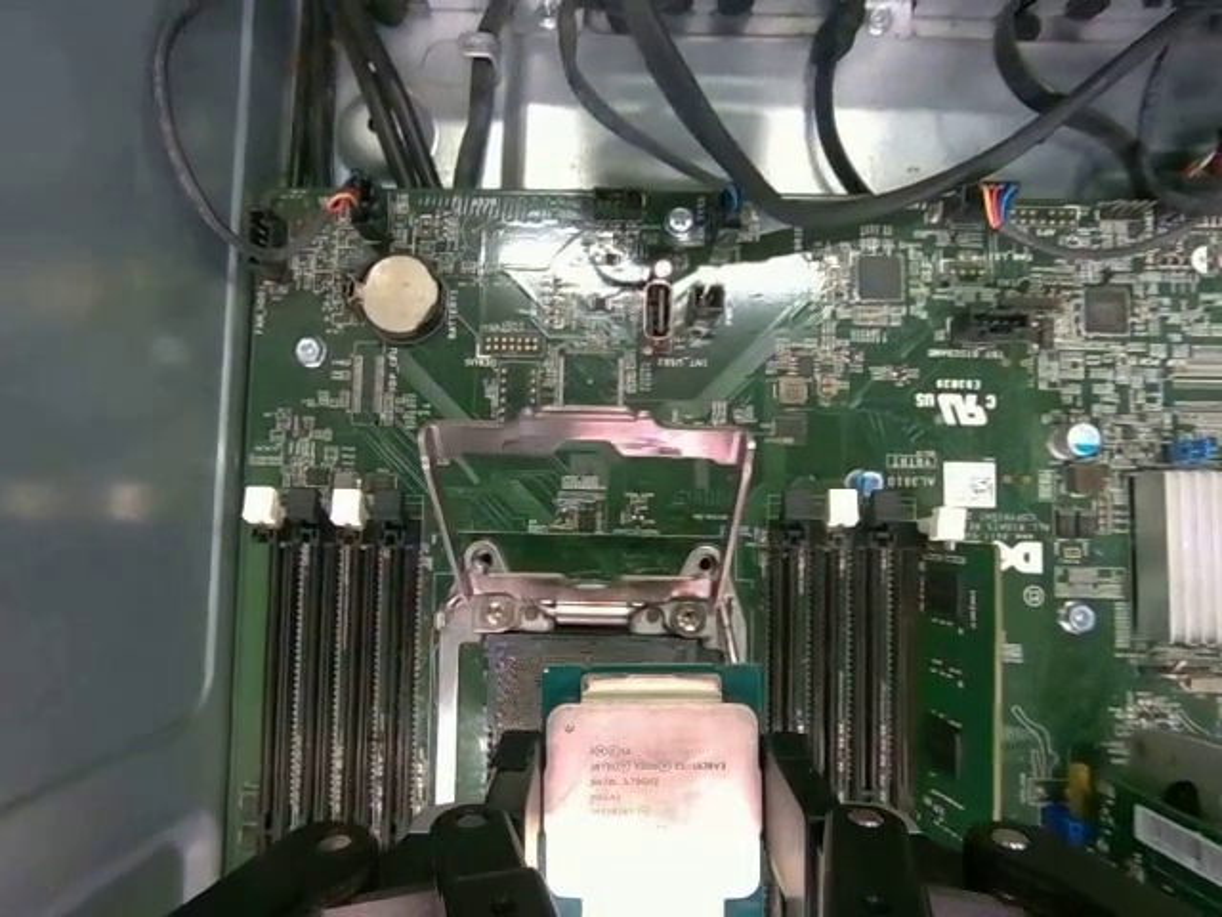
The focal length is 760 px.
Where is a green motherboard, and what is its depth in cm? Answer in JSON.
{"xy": [961, 654], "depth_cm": 16.4}
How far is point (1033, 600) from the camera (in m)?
0.188
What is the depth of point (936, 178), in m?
0.187
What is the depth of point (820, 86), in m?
0.206
